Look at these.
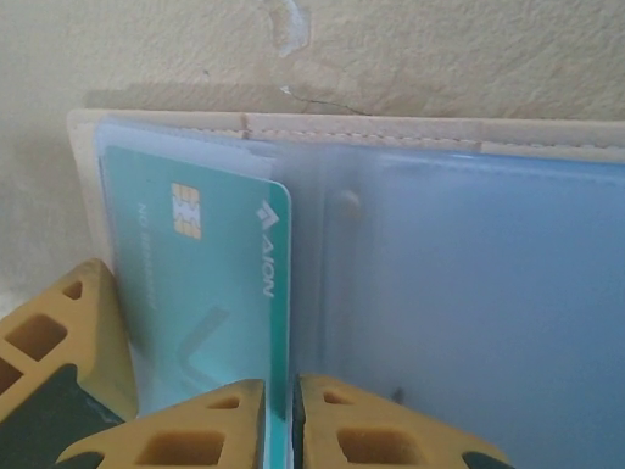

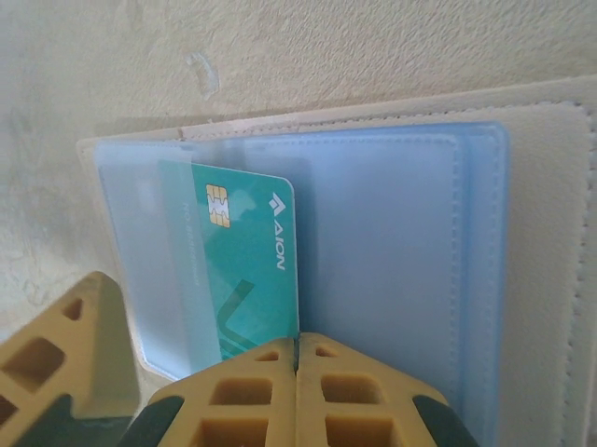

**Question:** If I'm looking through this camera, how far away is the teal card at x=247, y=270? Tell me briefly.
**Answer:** Its depth is about 9.6cm.

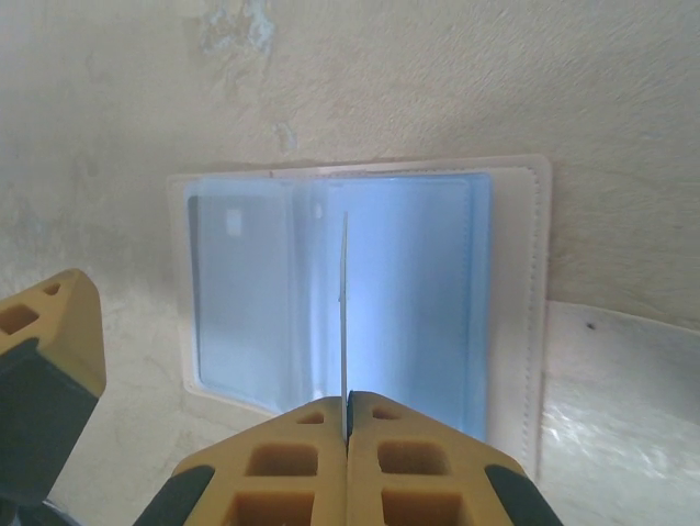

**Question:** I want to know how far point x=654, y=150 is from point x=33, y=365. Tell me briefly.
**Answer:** Best guess: 17.2cm.

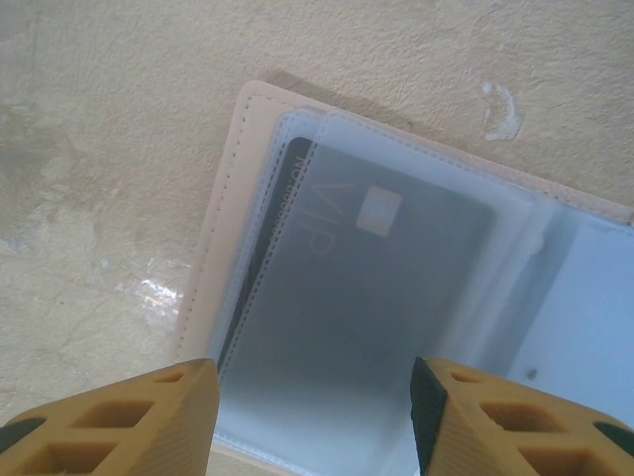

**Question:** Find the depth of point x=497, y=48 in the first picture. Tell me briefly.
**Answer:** Roughly 7.2cm from the viewpoint.

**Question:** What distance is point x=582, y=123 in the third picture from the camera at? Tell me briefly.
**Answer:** 11.5cm, roughly.

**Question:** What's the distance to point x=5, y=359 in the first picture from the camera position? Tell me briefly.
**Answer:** About 9.4cm from the camera.

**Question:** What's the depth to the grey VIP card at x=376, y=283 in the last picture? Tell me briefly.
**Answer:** About 10.2cm from the camera.

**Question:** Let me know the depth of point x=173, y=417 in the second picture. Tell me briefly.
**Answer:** 5.8cm from the camera.

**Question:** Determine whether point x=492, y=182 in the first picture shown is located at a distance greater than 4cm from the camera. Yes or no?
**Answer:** Yes.

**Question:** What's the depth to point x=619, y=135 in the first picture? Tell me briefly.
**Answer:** It's about 6.8cm away.

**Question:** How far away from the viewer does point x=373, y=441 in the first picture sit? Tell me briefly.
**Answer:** Its depth is about 7.4cm.

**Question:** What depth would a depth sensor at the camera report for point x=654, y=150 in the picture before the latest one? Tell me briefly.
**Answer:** It's 10.8cm away.

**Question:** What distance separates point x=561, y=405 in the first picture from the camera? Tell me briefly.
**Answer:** It's about 8.1cm away.

